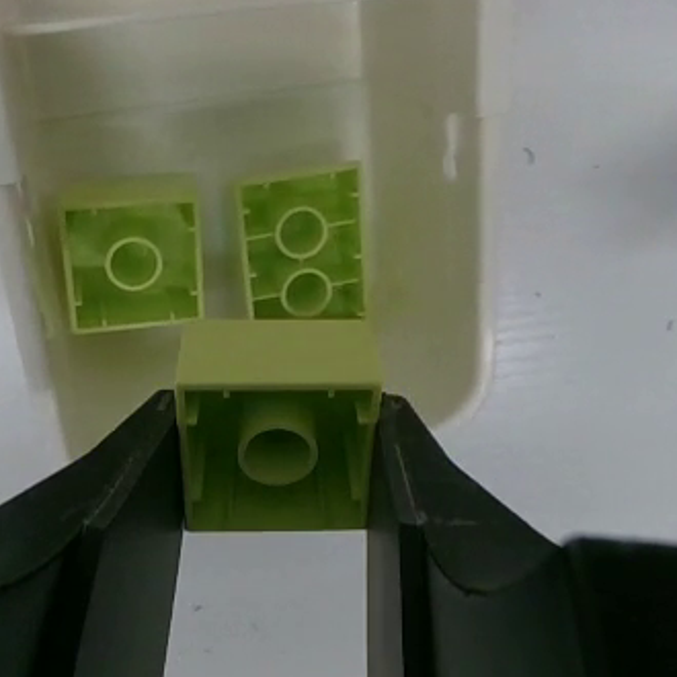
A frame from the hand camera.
Given the gripper's current pointing direction, how far ahead of the fingertips is the narrow tray @ (460, 234)?

Estimated 4.6 centimetres.

Need the left-right offset of the narrow tray @ (460, 234) wrt the fingertips.

For the narrow tray @ (460, 234): 4.2 centimetres right.

The distance from the gripper fingertips to the square lime brick @ (132, 255) is what?

It's 6.0 centimetres.

fingertips to the longer lime brick @ (300, 241), forward component along the gripper's axis only?

Still 6.0 centimetres.

Determine whether the gripper is lined up with the longer lime brick @ (300, 241) to a tolerance of 3.1 centimetres. Reply YES or NO.

YES

